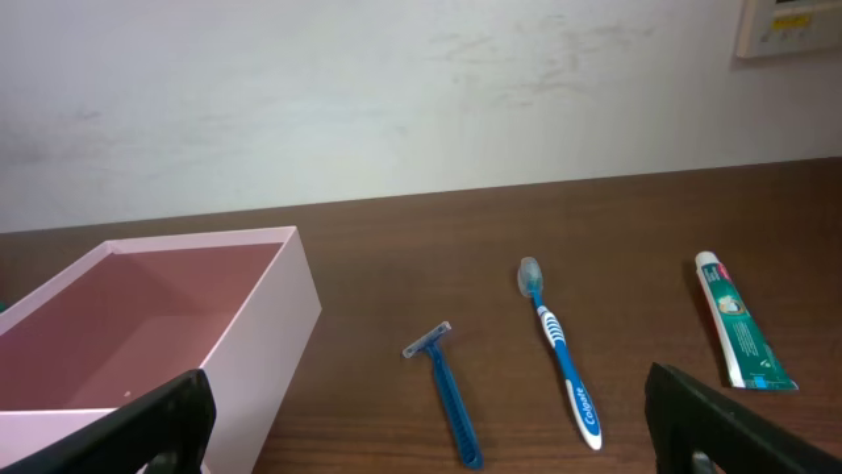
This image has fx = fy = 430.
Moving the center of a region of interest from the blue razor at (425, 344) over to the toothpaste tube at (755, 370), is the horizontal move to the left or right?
right
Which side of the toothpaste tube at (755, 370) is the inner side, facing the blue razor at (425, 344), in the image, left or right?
left
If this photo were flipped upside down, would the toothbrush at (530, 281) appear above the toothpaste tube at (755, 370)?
no
